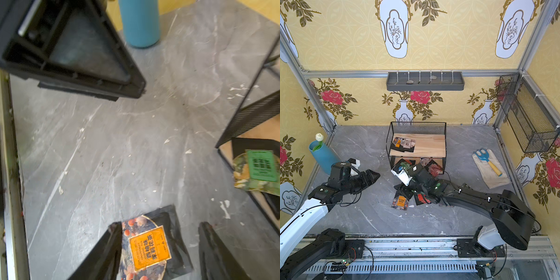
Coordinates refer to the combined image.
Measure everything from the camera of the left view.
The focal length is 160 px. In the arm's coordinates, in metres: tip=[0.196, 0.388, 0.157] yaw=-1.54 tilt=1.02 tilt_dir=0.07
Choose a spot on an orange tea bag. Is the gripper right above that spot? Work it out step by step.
Orange tea bag: pixel (150, 247)
Where the gripper would land: (164, 239)
Gap right in the picture ≈ -0.019 m
Gap up in the picture ≈ -0.009 m
Picture right, in the arm's axes = (cos(yaw), sin(yaw)) = (cos(-1.54), sin(-1.54)) = (0.031, -1.000)
Picture up, in the arm's axes = (-sin(yaw), cos(yaw)) = (1.000, 0.031)
Move = gap right * picture right + gap up * picture up = -0.019 * (0.031, -1.000) + (-0.009) * (1.000, 0.031) = (-0.010, 0.019) m
Target = tip + move = (0.196, 0.388) + (-0.010, 0.019) = (0.186, 0.407) m
Length of the move = sqrt((-0.010)^2 + 0.019^2) = 0.021 m
Lined up (within 0.02 m)? 0.021 >= 0.02, so no
